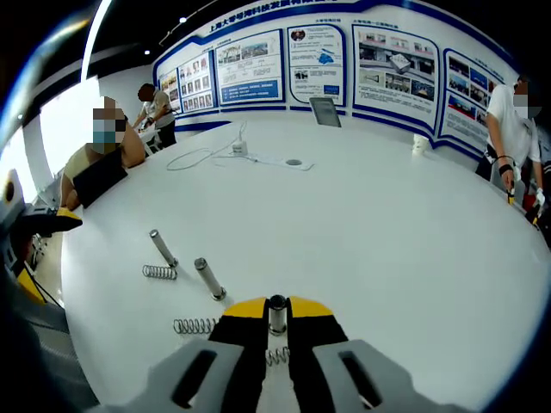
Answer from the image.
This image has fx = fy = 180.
### Please report the distance between the lens and the spot at (272, 240). In millimeters, please. No need to be exact. Answer in a sentence.
The estimated depth of the spot at (272, 240) from the camera is 239 millimeters.

### Give the 3D distance separating the spot at (327, 198) and the spot at (125, 220). In millimeters, please. No need to be exact. Answer in a sentence.
The distance from the spot at (327, 198) to the spot at (125, 220) is 418 millimeters.

### What's the distance from my viewpoint to the spot at (125, 220) (millimeters)? No need to be exact. Answer in a sentence.
Seen from the camera, the spot at (125, 220) lies at a depth of 283 millimeters.

### What's the distance to the spot at (124, 224) from the camera position (millimeters)? No need to be exact. Answer in a sentence.
The distance between the camera and the spot at (124, 224) comes out to 271 millimeters.

### Is the spot at (240, 70) more in the foreground than the spot at (327, 198)?
Nope

